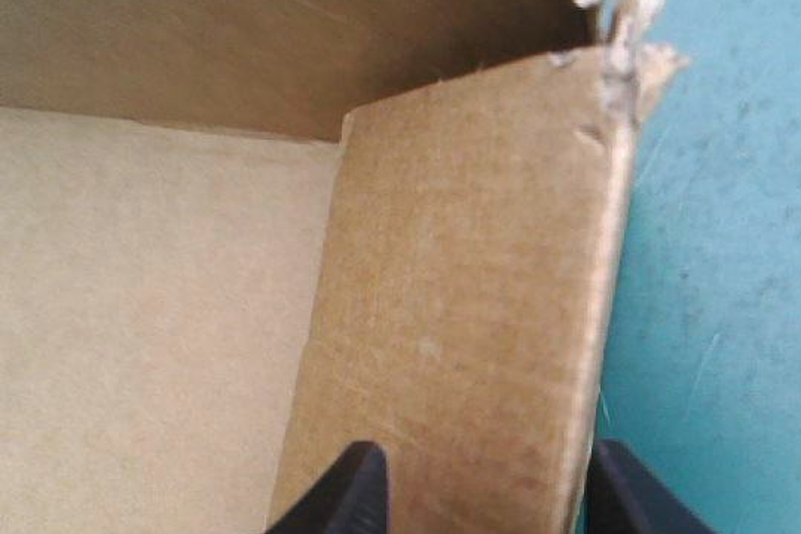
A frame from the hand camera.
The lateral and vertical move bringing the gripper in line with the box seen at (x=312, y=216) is five centimetres left and two centimetres up.
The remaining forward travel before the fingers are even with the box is twelve centimetres.
